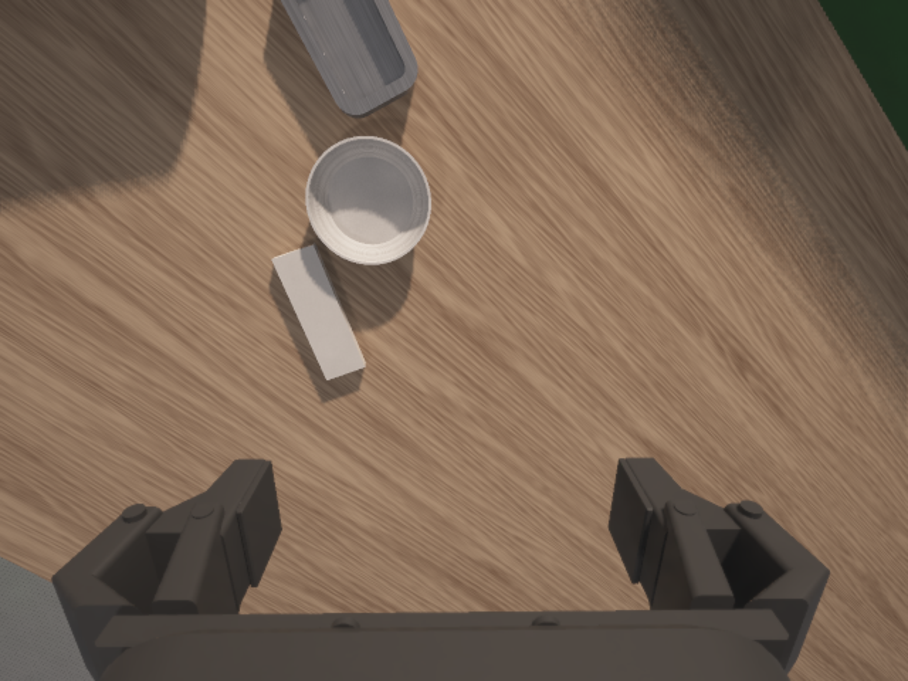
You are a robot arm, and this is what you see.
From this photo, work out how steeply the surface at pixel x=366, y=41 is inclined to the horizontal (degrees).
0
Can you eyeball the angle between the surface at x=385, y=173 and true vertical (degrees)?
90
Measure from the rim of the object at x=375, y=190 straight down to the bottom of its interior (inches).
0.6
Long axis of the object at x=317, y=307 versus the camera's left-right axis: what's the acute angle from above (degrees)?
72
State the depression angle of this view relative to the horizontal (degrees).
71
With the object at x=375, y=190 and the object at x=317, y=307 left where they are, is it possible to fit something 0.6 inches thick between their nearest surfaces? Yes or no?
No.
